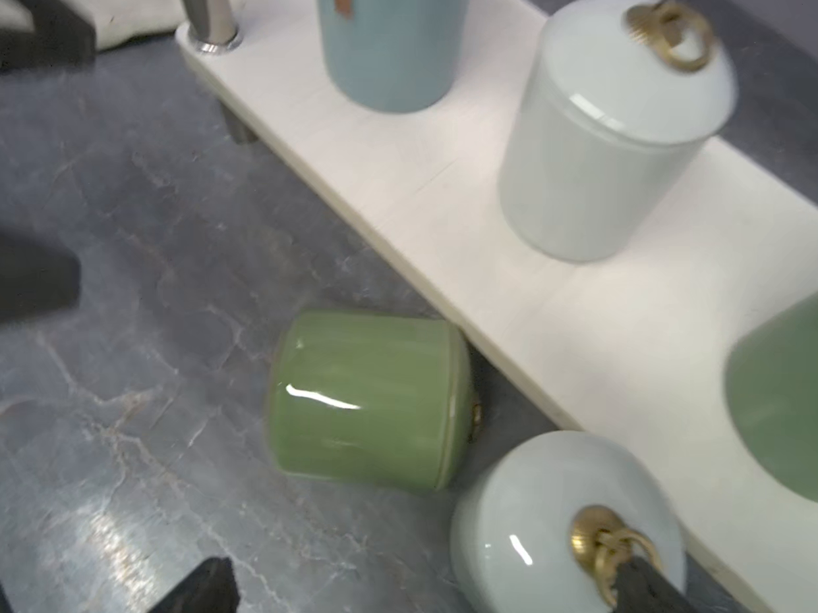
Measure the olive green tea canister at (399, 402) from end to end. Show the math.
True size ≈ 8.3 cm
Opposite edges: (269, 389), (473, 410)
Size in pixels = √((473 − 269)² + (410 − 389)²) = 205 px
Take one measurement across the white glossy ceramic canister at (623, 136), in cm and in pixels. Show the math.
True size ≈ 7.0 cm
Opposite edges: (534, 62), (676, 179)
Size in pixels = √((676 − 534)² + (179 − 62)²) = 184 px
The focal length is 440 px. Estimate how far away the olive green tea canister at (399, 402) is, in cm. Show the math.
Distance from the camera = focal length × true size / size in pixels = 440 × 8.3 / 205 = 17.8 cm
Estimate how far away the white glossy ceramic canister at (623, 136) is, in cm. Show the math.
Distance from the camera = focal length × true size / size in pixels = 440 × 7.0 / 184 = 16.7 cm
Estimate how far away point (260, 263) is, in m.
0.278
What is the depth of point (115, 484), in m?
0.222
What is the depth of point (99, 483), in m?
0.222
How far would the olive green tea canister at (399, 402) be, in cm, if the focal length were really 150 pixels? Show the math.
Distance from the camera = focal length × true size / size in pixels = 150 × 8.3 / 205 = 6.1 cm
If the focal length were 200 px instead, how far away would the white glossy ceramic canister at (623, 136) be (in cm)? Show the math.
Distance from the camera = focal length × true size / size in pixels = 200 × 7.0 / 184 = 7.6 cm
